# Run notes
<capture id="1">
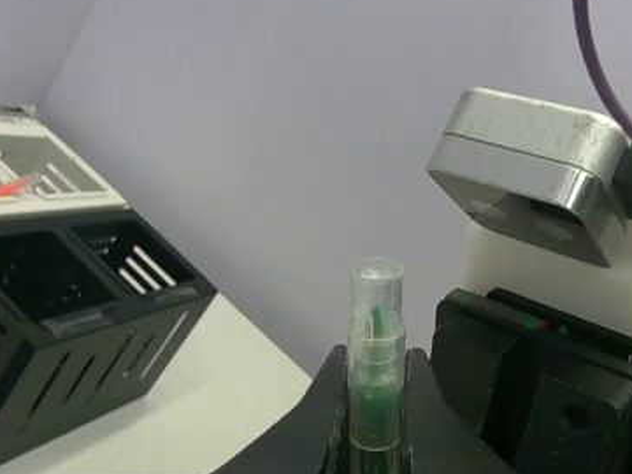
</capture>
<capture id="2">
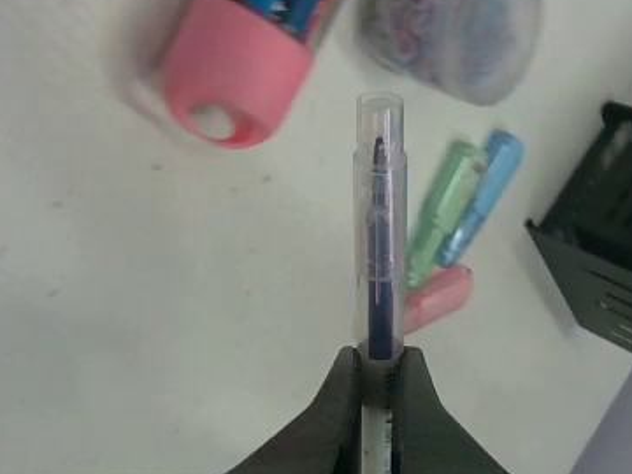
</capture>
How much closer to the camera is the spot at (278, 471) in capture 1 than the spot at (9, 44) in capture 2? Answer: 12.7 cm
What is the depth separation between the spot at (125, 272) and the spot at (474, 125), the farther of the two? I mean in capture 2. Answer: 11.1 cm
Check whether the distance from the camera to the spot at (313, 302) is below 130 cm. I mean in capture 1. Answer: Yes
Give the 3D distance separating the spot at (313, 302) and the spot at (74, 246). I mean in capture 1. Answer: 37.9 cm
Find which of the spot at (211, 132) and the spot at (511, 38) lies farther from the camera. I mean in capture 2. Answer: The spot at (511, 38)
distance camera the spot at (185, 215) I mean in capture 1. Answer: 91.4 cm
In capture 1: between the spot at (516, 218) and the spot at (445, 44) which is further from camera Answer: The spot at (445, 44)
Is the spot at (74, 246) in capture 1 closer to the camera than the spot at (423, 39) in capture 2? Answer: No
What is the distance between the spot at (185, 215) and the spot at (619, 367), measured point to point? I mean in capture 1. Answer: 79.7 cm
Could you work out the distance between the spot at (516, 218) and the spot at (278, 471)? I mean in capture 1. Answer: 9.4 cm
